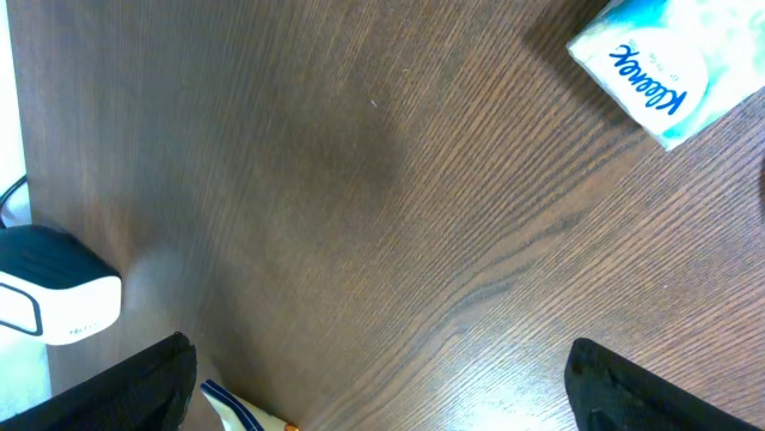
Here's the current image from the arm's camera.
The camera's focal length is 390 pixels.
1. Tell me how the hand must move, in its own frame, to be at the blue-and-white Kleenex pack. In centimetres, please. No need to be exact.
right 9 centimeters, up 7 centimeters and forward 6 centimeters
